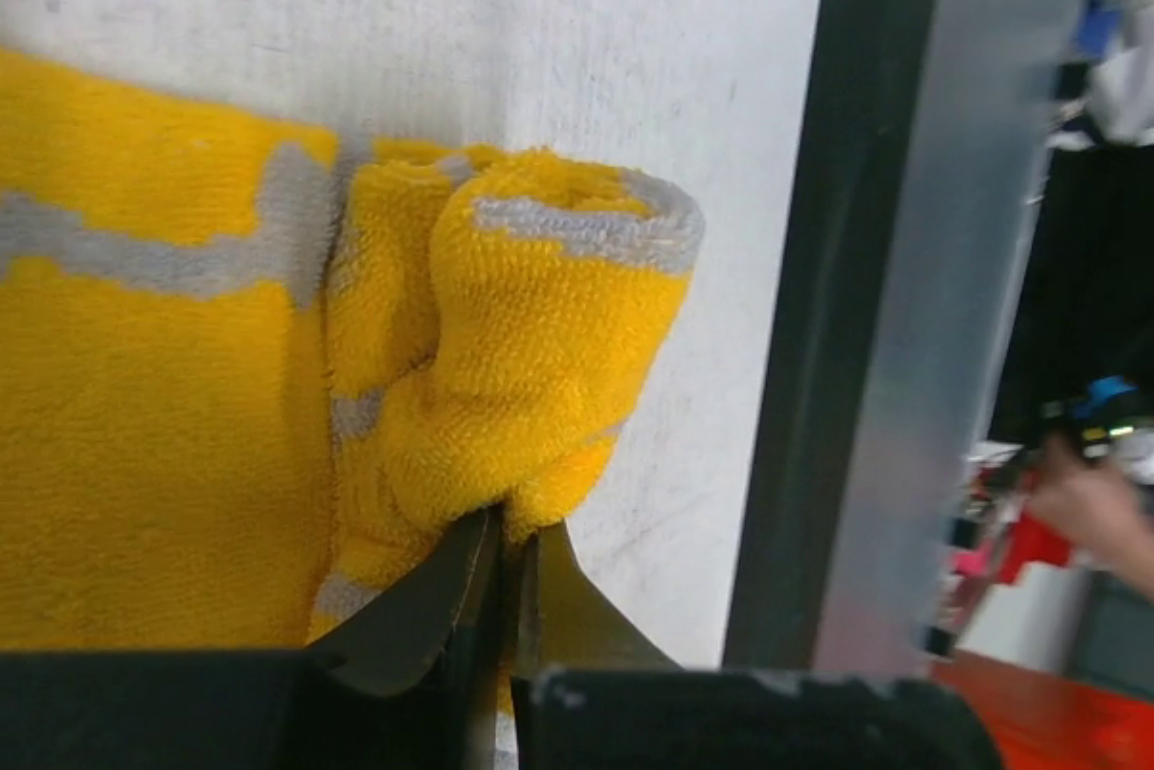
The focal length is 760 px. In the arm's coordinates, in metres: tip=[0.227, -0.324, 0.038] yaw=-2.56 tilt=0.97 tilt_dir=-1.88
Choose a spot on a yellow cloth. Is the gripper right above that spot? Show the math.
Yellow cloth: pixel (190, 420)
Going straight down, the gripper lands at: (427, 484)
Offset right in the image ≈ -0.050 m
Offset up in the image ≈ 0.028 m
Image right, in the arm's axes = (cos(yaw), sin(yaw)) = (cos(-2.56), sin(-2.56)) = (-0.836, -0.549)
Image up, in the arm's axes = (-sin(yaw), cos(yaw)) = (0.549, -0.836)
Move = offset right × image right + offset up × image up = -0.050 × (-0.836, -0.549) + 0.028 × (0.549, -0.836) = (0.057, 0.004) m
Goal = tip + move = (0.227, -0.324) + (0.057, 0.004) = (0.284, -0.320) m
Length of the move = √(0.057² + 0.004²) = 0.057 m
Lined up (within 0.02 m)? 0.057 ≥ 0.02, so no
